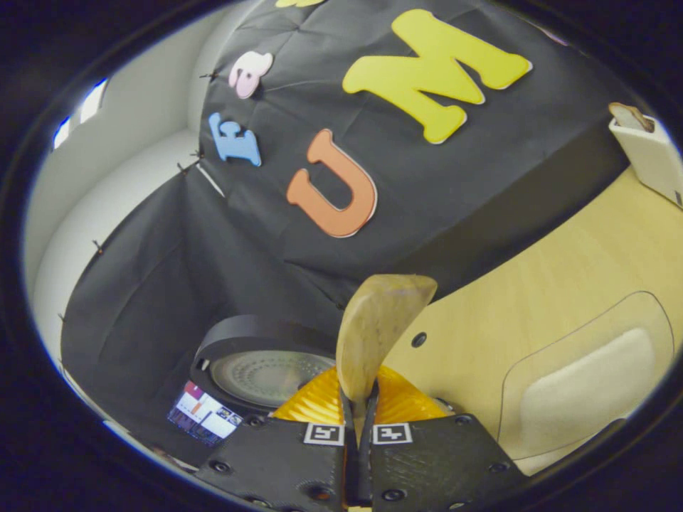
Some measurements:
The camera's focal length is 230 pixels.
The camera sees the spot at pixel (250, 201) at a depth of 37 inches.
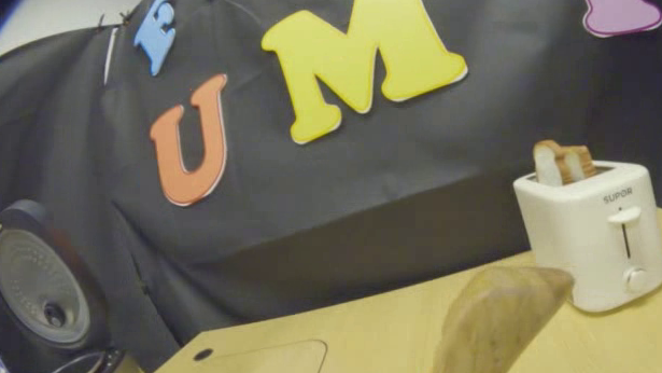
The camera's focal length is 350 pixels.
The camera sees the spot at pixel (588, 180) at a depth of 12 inches.
